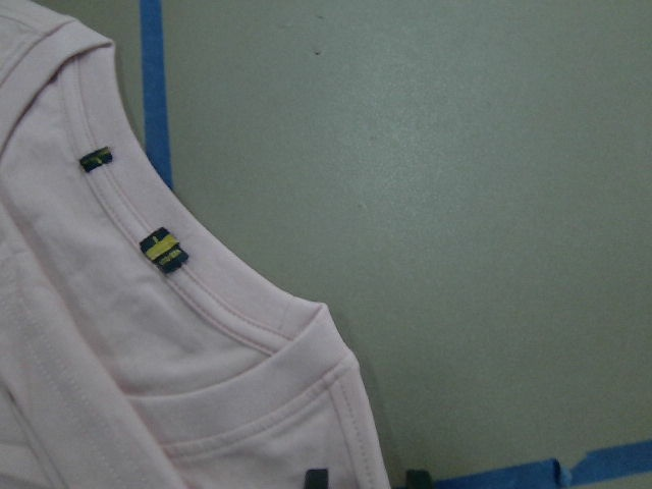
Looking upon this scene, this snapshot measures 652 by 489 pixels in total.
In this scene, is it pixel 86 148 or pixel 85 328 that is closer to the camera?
pixel 85 328

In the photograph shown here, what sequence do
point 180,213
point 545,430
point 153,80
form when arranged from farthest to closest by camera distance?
1. point 153,80
2. point 180,213
3. point 545,430

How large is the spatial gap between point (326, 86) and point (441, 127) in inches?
2.17

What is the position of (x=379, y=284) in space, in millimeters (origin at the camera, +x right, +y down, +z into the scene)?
(20, 16, 183)

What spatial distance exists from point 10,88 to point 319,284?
16.4 centimetres

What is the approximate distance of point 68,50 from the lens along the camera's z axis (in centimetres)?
21.6

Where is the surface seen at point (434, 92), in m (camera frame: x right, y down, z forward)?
(0.049, -0.069, 0.215)

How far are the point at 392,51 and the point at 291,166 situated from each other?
0.252ft

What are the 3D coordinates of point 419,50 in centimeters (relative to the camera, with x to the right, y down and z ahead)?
(4.3, -9.1, 22.2)

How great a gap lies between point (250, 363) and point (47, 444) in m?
0.073

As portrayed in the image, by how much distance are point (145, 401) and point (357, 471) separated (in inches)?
3.04

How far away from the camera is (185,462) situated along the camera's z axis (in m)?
0.160

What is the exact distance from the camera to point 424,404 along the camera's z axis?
0.553 feet

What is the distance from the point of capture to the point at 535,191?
0.199 metres

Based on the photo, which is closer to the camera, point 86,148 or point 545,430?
point 545,430

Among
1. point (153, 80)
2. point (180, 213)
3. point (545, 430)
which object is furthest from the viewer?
point (153, 80)

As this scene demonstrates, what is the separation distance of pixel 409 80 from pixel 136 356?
0.164 meters

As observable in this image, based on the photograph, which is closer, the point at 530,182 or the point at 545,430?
the point at 545,430

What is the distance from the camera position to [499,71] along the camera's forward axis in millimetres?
220

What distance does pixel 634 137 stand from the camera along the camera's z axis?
0.210 metres

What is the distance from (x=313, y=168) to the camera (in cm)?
20.0

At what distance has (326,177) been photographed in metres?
0.198

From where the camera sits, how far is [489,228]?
0.633 feet
